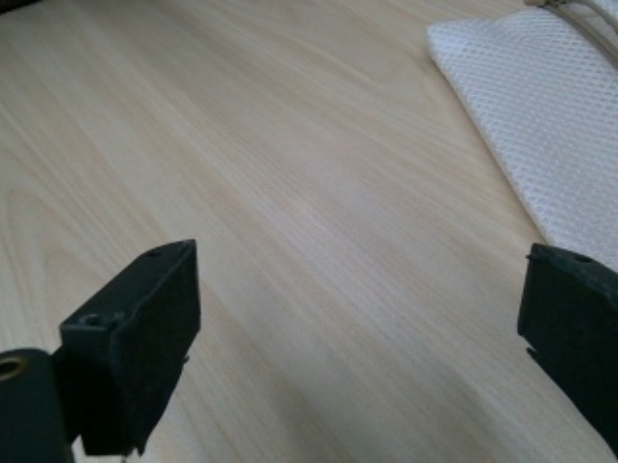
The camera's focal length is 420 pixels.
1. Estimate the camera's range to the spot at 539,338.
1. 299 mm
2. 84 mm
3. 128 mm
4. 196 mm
2. 84 mm
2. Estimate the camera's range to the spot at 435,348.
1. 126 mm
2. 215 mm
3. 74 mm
1. 126 mm
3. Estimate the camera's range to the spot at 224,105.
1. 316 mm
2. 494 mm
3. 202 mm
3. 202 mm
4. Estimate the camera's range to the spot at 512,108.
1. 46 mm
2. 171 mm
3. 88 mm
2. 171 mm
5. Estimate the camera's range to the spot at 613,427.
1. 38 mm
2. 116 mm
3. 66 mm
3. 66 mm
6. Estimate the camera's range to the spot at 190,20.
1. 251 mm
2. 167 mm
1. 251 mm
